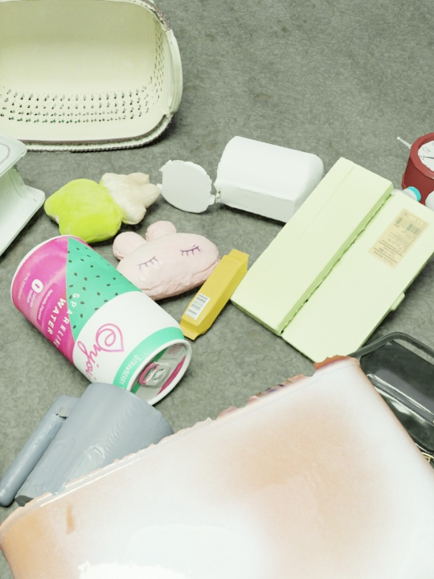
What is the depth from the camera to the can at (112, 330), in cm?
65.9
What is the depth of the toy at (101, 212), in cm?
78.2
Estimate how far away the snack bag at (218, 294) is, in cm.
70.8
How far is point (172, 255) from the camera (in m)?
0.711
